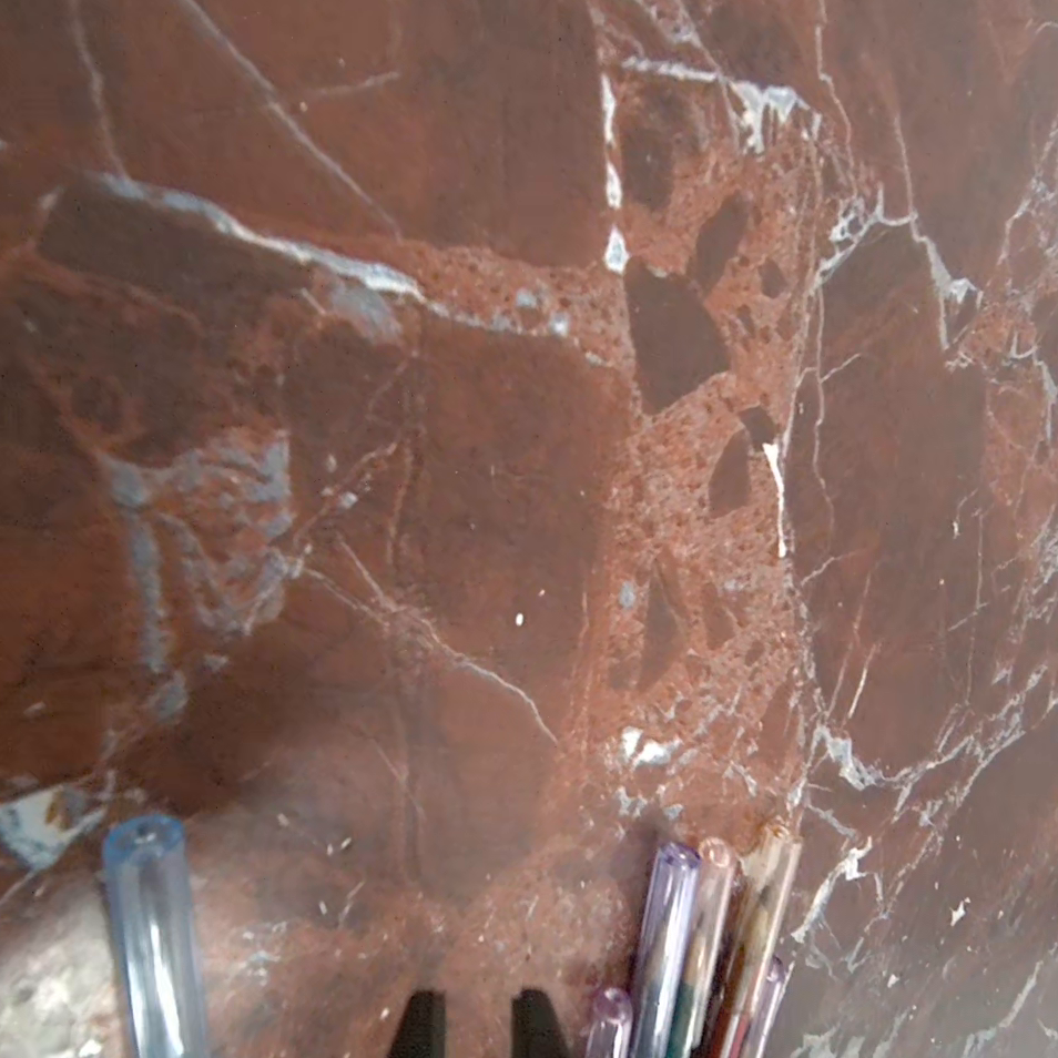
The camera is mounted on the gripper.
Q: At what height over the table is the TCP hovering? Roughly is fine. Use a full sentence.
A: The tool tip's height over the table is 35 mm.
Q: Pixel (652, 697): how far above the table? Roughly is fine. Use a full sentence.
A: Pixel (652, 697) is 0 mm above the table.
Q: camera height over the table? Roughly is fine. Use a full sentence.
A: The camera is 100 mm above the table.
